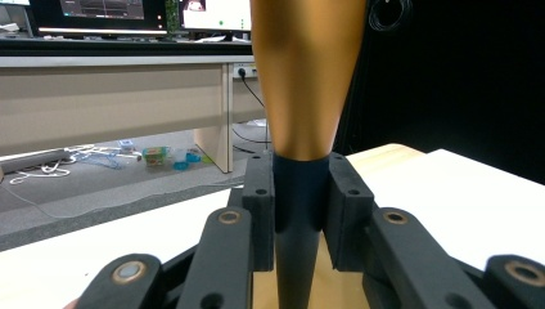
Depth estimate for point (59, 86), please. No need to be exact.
Estimated at 45 in.
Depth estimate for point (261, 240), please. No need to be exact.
Estimated at 3 in.
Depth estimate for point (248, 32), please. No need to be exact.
Estimated at 71 in.
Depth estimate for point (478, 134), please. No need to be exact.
Estimated at 39 in.
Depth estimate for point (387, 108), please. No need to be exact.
Estimated at 50 in.
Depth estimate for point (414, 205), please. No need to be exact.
Estimated at 14 in.
